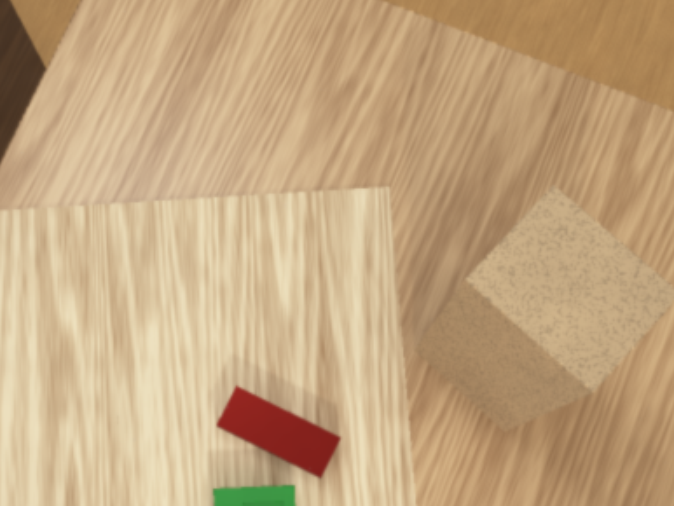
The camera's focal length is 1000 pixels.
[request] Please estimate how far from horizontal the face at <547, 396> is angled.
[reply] 90 degrees
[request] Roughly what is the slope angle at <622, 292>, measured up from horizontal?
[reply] 0 degrees
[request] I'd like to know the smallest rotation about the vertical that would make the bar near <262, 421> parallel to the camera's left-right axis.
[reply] 26 degrees
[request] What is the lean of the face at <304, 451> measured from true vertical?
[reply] 90 degrees
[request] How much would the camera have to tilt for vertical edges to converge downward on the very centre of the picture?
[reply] 16 degrees
